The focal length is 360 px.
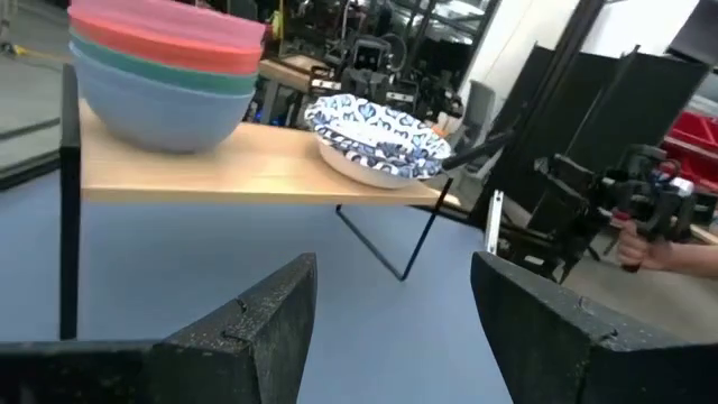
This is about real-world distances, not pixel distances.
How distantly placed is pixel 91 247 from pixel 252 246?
0.185m

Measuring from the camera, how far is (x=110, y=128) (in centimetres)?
31.7

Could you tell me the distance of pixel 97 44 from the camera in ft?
0.865

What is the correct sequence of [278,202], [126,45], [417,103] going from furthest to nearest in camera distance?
[417,103]
[278,202]
[126,45]

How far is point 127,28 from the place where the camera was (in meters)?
0.261

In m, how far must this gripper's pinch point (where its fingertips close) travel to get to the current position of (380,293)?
0.404

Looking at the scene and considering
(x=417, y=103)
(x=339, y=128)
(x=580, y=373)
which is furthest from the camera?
(x=417, y=103)

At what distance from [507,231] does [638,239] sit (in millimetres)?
231

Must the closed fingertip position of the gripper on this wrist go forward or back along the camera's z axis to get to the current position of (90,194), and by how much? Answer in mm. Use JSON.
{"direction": "forward", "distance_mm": 143}

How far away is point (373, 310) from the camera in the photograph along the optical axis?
0.461 meters

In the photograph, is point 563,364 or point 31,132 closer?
point 563,364

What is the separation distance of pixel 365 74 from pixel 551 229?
0.575 metres

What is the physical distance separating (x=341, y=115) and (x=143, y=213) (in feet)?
1.012

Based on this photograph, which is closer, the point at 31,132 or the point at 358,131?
the point at 358,131

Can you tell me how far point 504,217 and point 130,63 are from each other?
714 mm

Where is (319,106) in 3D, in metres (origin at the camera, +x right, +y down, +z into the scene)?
(-0.056, -0.129, 0.472)

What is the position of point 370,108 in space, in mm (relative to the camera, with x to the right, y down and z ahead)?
(12, -140, 522)

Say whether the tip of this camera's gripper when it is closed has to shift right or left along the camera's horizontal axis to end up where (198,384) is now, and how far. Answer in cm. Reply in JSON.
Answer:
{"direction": "left", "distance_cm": 3.0}

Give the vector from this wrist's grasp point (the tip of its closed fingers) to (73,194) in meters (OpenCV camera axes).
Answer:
(-0.202, -0.026, 0.129)

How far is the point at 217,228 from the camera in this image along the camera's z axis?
0.522m

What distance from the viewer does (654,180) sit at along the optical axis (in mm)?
688

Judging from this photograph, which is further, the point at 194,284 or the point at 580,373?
the point at 194,284

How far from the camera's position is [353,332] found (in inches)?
16.33

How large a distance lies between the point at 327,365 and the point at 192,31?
1.046 feet

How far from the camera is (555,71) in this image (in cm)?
78.2

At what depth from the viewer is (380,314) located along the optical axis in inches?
18.08

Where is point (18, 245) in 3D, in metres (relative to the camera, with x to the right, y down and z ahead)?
(-0.367, 0.042, 0.383)
